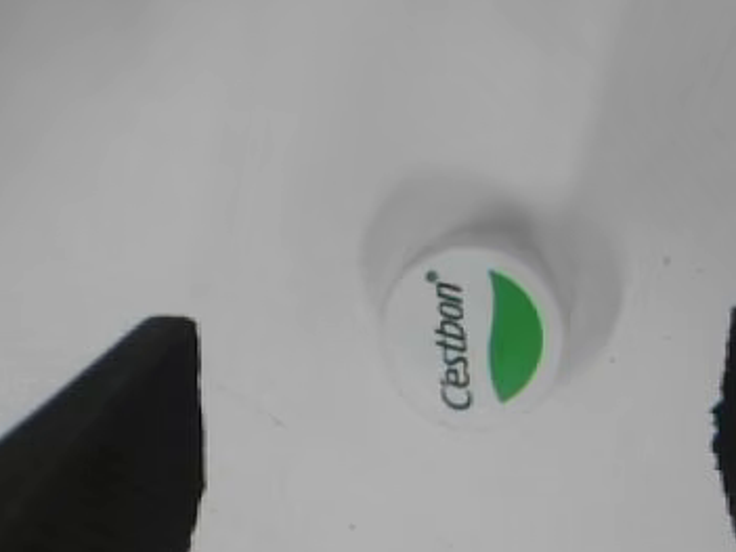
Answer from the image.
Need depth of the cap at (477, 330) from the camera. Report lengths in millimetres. Looks like 162 mm.
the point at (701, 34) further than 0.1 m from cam Yes
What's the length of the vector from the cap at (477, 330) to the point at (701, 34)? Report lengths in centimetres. 5.9 cm
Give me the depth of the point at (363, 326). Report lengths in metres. Estimated at 0.177 m.
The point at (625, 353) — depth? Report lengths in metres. About 0.170 m from the camera.
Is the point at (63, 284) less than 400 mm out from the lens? Yes
